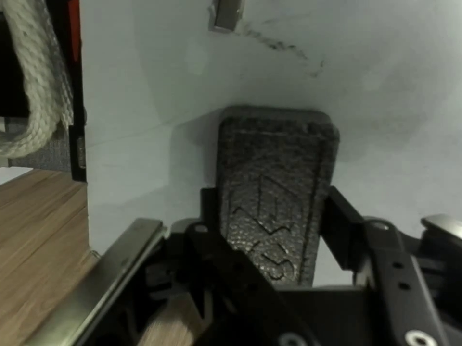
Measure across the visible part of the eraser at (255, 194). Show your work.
True span ≈ 4.8 cm
Endpoints: (217, 192), (324, 200)
Span in pixels = sqrt((324 - 217)^2 + (200 - 192)^2) = 107 px
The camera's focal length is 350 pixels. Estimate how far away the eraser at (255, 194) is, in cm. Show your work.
Depth = focal length * true span / span in pixels = 350 * 4.8 / 107 = 15.7 cm
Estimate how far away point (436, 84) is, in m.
0.157
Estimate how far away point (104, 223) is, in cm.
20.3
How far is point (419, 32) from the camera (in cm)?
15.2
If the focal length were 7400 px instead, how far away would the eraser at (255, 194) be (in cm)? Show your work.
Depth = focal length * true span / span in pixels = 7400 * 4.8 / 107 = 332.0 cm
